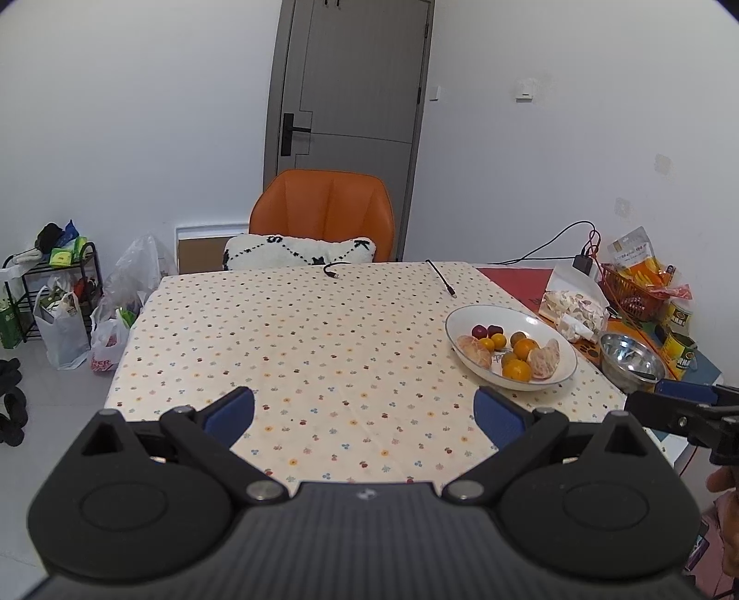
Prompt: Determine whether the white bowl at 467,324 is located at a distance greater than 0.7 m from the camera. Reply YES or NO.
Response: NO

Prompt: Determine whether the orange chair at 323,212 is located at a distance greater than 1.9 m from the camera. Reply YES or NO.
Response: NO

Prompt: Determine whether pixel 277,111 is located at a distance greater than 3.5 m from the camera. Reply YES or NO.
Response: NO

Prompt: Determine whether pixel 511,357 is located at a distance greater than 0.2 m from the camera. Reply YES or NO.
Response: YES

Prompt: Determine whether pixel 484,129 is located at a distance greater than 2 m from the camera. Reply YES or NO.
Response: NO

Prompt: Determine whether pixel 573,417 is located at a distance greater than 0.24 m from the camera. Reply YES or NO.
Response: YES

